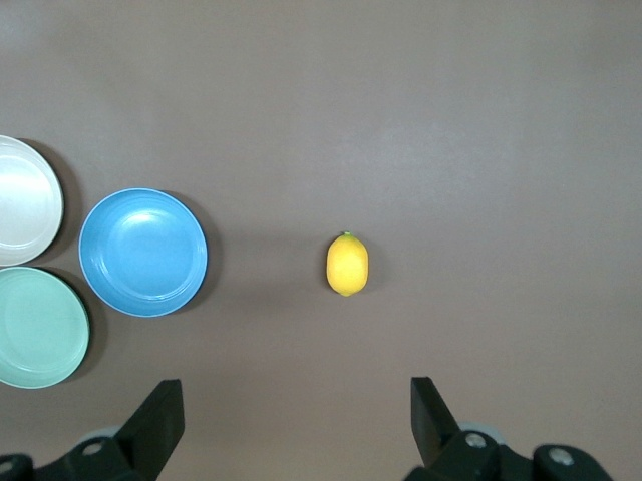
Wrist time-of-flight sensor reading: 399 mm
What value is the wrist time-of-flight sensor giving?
399 mm
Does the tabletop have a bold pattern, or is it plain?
Plain
Give me the range from the camera to point (377, 273). [inches] Number only.
23.6
How far away does point (347, 333) sit from the point where this was shot (inches)? Number only.
24.1
How far from the camera would you say the lemon located at (348, 265) is (inches)? Number only.
21.1
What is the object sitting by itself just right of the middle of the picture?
It is a lemon, possibly a toy one.
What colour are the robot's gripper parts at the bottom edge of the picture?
Black
